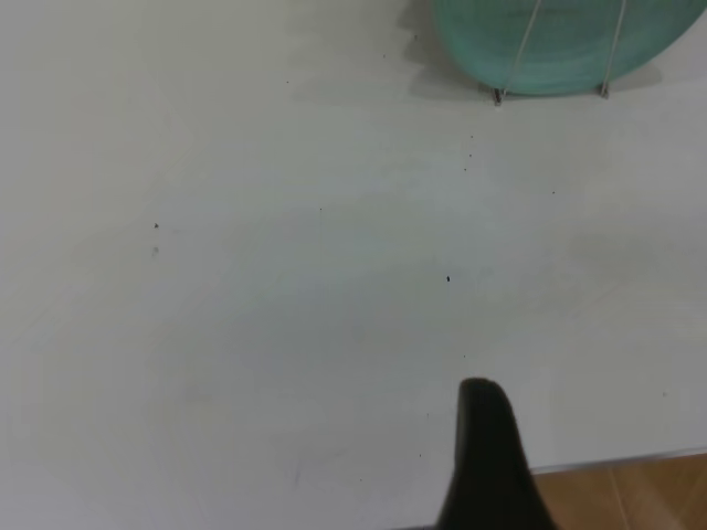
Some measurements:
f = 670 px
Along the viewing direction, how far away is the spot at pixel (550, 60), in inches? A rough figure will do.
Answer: 20 in
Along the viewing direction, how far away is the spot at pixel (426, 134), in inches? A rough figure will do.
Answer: 21 in
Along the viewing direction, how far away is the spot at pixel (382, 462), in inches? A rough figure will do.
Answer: 16 in
